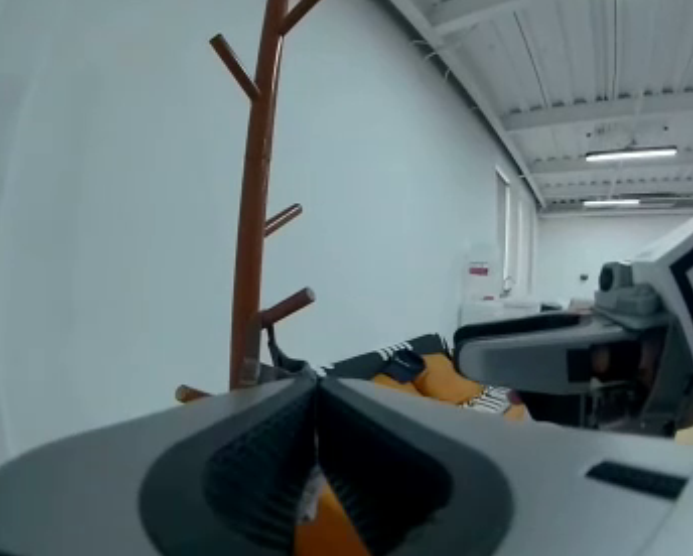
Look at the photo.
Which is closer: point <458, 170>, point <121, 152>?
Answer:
point <121, 152>
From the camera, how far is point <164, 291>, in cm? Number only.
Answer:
71.1
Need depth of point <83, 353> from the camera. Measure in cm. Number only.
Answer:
56.9
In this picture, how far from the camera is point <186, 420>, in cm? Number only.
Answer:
7.5
